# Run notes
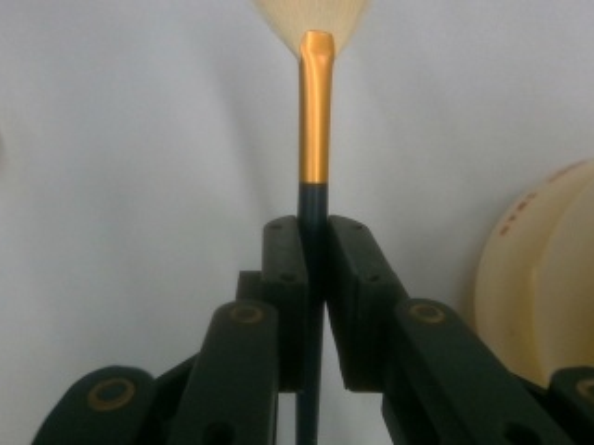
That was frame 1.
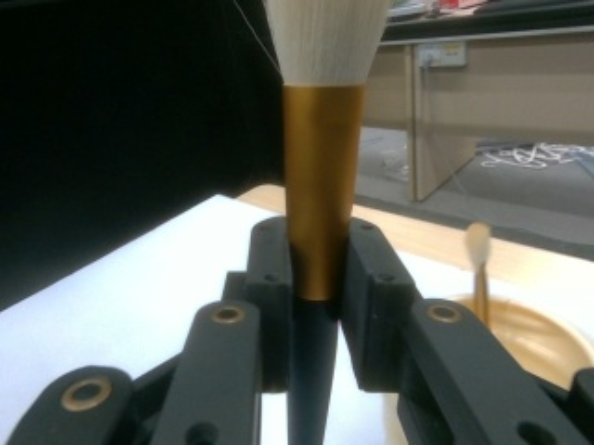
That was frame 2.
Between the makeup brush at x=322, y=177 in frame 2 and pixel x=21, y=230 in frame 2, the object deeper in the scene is pixel x=21, y=230 in frame 2.
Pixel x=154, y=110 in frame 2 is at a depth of 1.174m.
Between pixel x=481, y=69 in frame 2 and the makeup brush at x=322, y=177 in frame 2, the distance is 1.600m.
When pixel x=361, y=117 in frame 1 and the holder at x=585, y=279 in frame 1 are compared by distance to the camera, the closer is the holder at x=585, y=279 in frame 1.
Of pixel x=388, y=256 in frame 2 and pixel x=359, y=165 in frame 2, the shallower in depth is pixel x=388, y=256 in frame 2.
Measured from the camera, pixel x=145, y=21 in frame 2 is 1.114m away.
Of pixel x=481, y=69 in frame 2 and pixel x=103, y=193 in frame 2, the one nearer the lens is pixel x=103, y=193 in frame 2.
